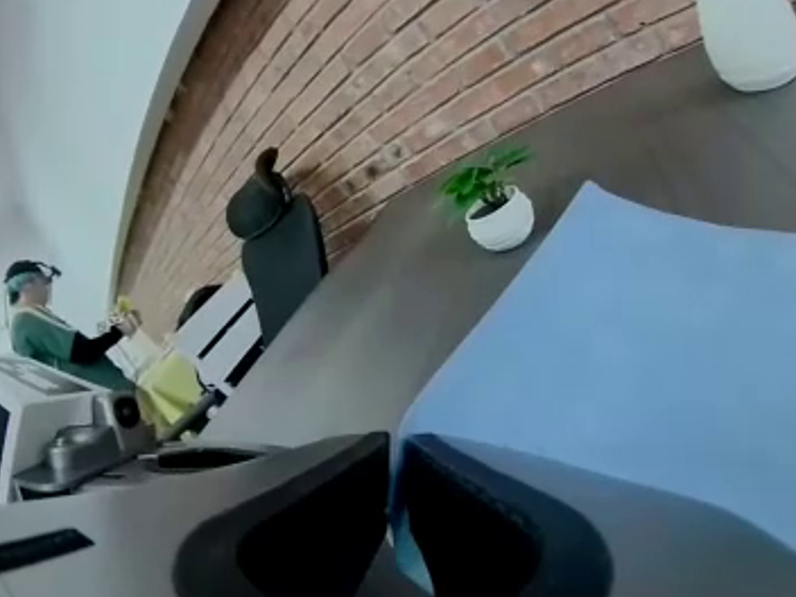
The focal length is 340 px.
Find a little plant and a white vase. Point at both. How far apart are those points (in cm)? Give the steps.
Little plant: pixel (476, 186), depth ≈ 26.7 cm
White vase: pixel (507, 227), depth ≈ 28.5 cm
Difference across the image ≈ 4.3 cm
Depth difference = 28.5 - 26.7 = 1.8 cm
Total distance = √(difference across the image² + depth difference²) = √(4.3² + 1.8²) = 4.7 cm
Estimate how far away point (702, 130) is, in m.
0.243
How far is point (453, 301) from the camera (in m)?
0.299
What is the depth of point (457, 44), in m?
0.577
